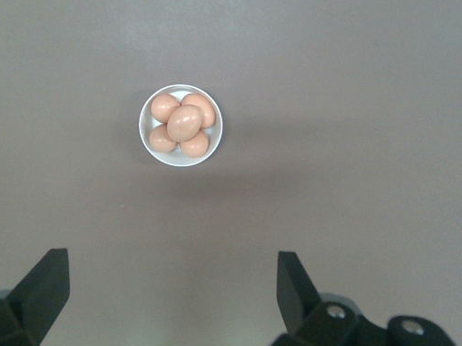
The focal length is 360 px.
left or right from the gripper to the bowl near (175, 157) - left
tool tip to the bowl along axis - 361mm
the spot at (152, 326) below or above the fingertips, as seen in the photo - below
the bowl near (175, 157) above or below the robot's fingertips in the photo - above
